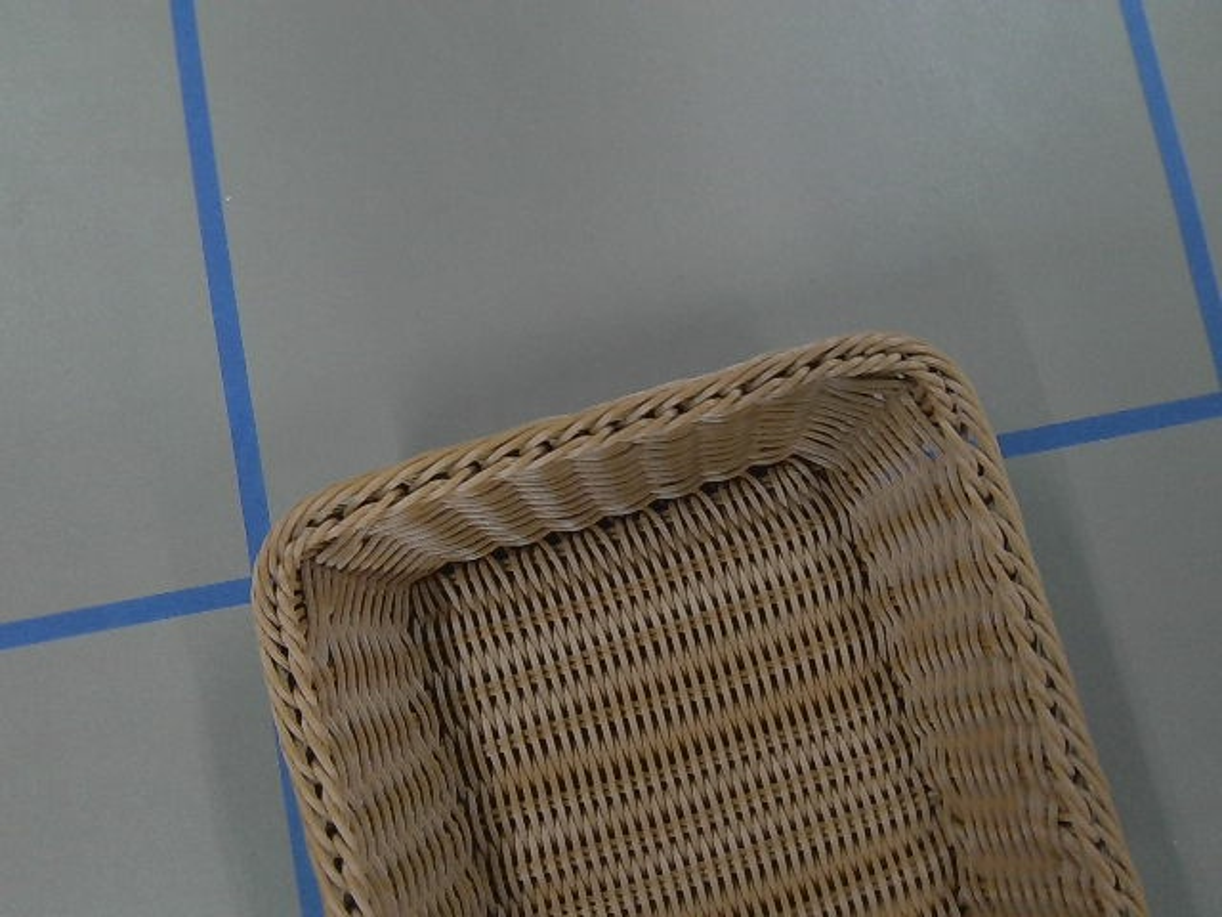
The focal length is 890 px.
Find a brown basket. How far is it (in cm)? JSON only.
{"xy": [701, 644], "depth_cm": 33.9}
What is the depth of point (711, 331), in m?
0.37
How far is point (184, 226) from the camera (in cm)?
36.8
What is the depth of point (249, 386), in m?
0.36
